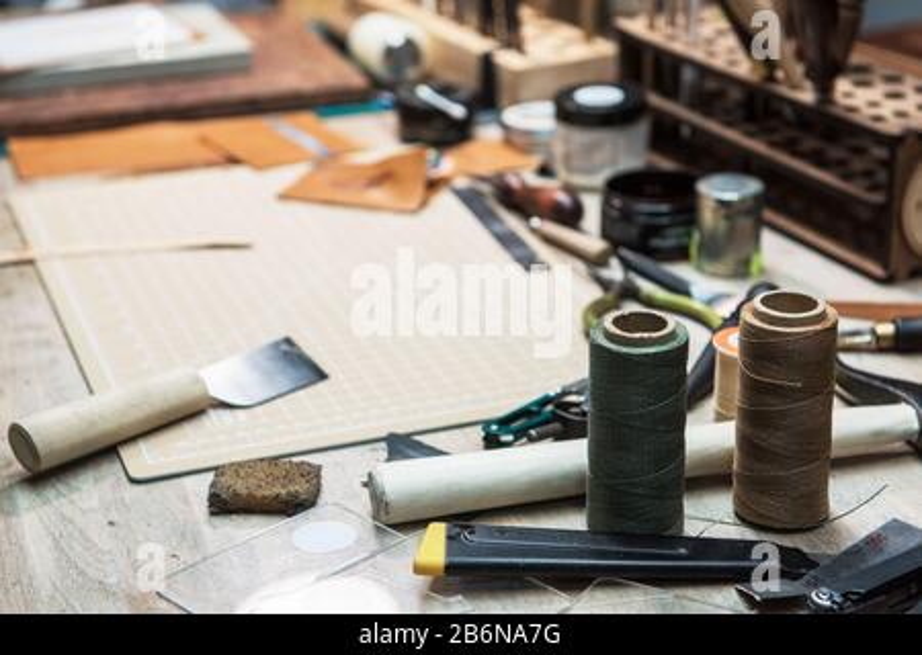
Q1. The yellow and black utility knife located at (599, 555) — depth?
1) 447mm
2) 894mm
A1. 2

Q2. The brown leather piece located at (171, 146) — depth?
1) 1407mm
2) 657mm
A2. 1

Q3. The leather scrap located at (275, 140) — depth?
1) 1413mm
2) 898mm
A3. 1

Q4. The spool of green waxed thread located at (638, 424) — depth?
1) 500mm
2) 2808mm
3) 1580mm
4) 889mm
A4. 4

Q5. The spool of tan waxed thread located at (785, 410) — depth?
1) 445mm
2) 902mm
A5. 2

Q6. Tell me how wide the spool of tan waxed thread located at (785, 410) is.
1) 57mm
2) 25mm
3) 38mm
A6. 3

